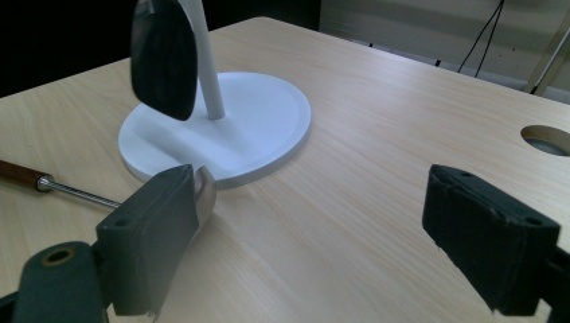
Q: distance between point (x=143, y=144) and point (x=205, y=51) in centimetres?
11

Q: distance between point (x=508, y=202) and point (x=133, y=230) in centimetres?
9

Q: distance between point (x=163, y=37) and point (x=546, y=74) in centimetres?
141

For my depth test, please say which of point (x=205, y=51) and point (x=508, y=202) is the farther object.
point (x=205, y=51)

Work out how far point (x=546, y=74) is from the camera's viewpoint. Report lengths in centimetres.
109

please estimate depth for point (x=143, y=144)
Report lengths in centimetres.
29

